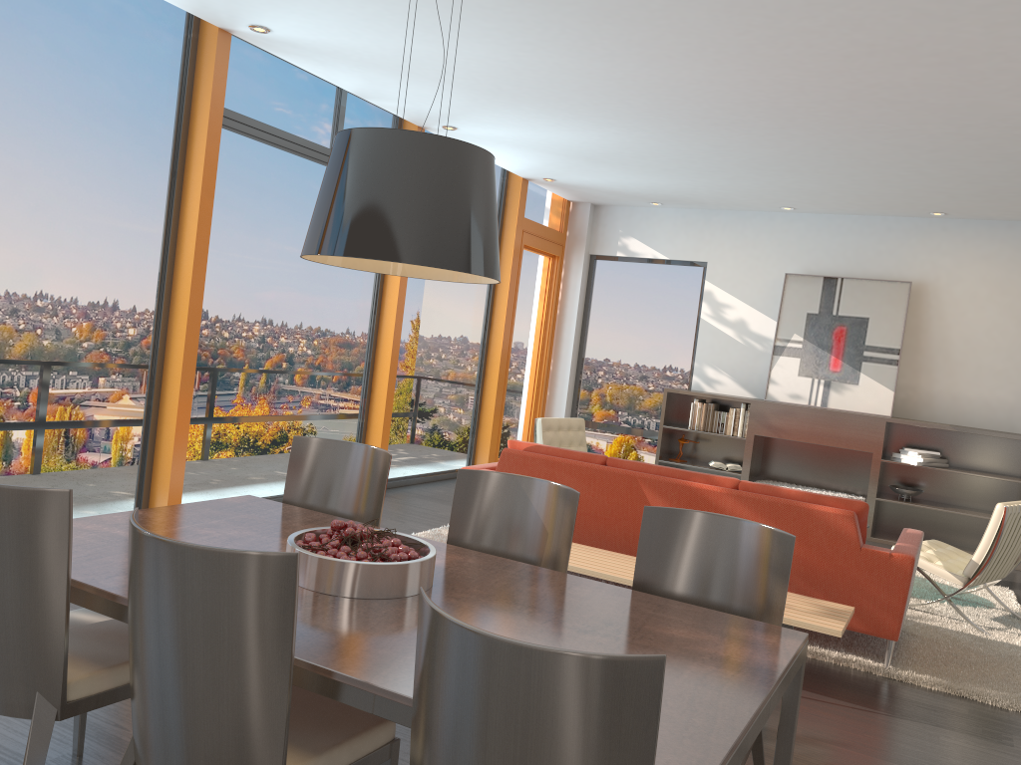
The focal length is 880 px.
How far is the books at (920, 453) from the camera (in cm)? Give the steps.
Edges: (899, 451), (941, 455)
True span ≈ 39.8 cm
Apparent span = √((941 - 899)² + (455 - 451)²) = 42 px
Distance from the camera = focal length · true span / apparent span = 880 · 39.8 / 42 = 833.9 cm
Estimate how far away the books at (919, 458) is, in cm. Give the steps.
Edges: (892, 454), (947, 466)
True span ≈ 52.9 cm
Apparent span = √((947 - 892)² + (466 - 454)²) = 56 px
Distance from the camera = focal length · true span / apparent span = 880 · 52.9 / 56 = 831.3 cm
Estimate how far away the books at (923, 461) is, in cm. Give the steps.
Edges: (891, 458), (949, 464)
True span ≈ 54.4 cm
Apparent span = √((949 - 891)² + (464 - 458)²) = 58 px
Distance from the camera = focal length · true span / apparent span = 880 · 54.4 / 58 = 825.4 cm
